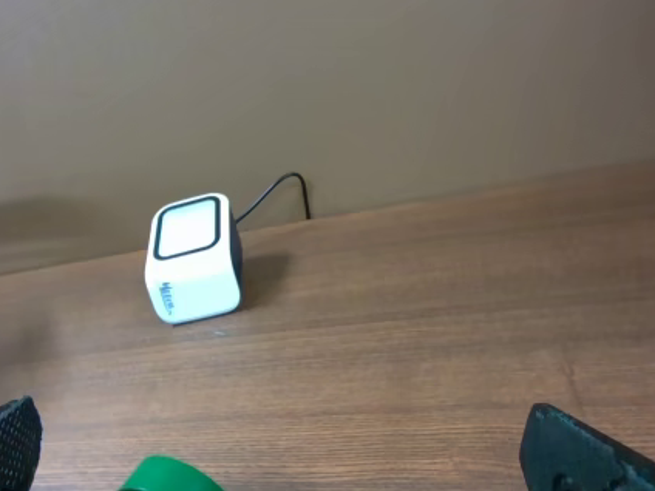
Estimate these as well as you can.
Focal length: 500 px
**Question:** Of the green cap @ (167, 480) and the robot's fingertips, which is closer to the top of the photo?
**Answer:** The robot's fingertips.

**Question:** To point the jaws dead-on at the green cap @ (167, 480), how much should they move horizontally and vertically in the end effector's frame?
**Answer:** 2.2 in left; 5.3 in down.

